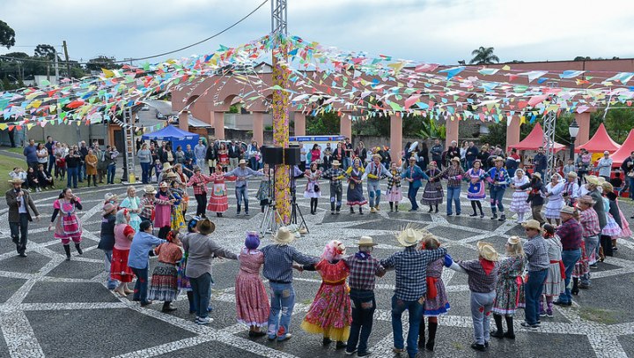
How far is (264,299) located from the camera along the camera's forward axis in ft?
23.0

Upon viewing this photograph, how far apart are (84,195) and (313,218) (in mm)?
9347

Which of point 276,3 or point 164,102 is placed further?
point 164,102

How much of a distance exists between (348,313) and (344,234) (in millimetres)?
6351

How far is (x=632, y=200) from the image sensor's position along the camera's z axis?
17.6 metres

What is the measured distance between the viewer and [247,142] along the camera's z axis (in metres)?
38.6

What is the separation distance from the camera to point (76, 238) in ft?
35.6

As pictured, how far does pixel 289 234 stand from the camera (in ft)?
22.2

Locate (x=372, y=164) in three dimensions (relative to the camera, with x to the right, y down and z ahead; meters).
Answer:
(1.63, -0.42, 15.45)

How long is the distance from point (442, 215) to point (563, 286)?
7120mm

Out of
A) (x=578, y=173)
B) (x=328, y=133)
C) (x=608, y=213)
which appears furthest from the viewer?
(x=328, y=133)

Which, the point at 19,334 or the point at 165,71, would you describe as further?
the point at 165,71

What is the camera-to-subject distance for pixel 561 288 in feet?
26.2

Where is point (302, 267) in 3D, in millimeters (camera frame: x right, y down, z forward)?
(-185, 1128, 6738)

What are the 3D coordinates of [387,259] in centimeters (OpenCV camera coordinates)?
(86, 98, 645)

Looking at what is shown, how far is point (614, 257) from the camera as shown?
35.7ft

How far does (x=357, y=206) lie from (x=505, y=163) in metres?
7.11

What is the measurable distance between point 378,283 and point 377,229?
425 cm

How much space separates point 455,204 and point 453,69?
6.89 metres

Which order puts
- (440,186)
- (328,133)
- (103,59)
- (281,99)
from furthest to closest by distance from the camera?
(103,59), (328,133), (440,186), (281,99)

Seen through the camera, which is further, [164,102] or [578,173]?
[164,102]

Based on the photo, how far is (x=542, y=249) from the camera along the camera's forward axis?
7.10 meters

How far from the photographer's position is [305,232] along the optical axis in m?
13.0
